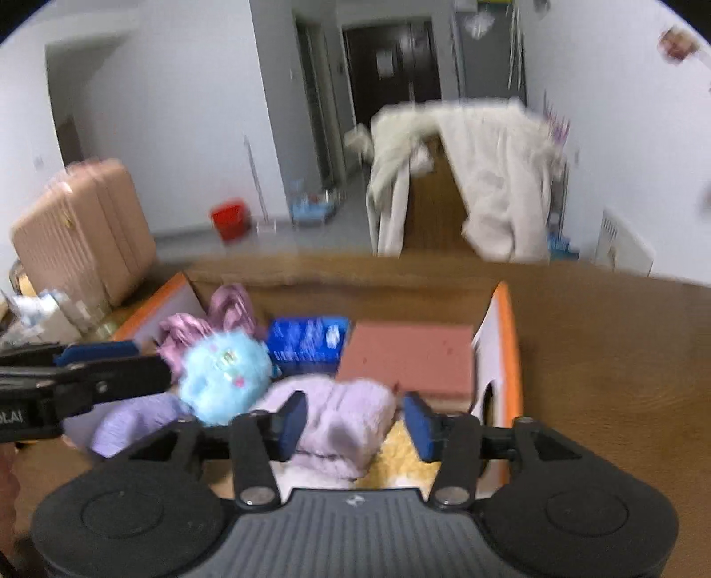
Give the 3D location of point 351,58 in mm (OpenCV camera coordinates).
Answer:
(-69, -3446, 3321)

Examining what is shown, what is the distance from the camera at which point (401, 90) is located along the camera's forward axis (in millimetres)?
3489

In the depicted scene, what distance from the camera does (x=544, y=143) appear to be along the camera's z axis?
2.122 ft

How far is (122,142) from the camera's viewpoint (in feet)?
7.941

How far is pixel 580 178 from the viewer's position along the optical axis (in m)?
1.203

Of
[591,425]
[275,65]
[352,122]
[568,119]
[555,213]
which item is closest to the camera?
[591,425]

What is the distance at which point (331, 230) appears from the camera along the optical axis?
2.523m

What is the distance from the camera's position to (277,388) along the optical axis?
0.227 m

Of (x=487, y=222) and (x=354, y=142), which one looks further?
(x=354, y=142)

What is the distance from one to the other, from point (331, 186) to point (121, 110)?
8.417ft

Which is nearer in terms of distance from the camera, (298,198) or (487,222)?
(487,222)

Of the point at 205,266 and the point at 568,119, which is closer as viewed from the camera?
the point at 205,266

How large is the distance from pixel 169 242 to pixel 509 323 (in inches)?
139.30

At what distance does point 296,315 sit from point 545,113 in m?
2.224

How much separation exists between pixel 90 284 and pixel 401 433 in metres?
0.496

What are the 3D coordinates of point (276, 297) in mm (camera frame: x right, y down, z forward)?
(-78, -23, 313)

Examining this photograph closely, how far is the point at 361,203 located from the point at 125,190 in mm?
2724

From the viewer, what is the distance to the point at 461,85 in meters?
2.023

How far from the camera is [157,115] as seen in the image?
7.226 ft

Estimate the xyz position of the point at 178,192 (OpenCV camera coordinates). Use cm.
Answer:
(-173.1, -125.2, 270.5)

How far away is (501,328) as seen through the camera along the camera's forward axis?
0.681 ft

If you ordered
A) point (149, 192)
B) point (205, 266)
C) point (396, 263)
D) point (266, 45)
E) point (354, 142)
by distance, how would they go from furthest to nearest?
point (149, 192), point (266, 45), point (354, 142), point (205, 266), point (396, 263)

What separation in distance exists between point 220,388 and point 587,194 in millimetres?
1573
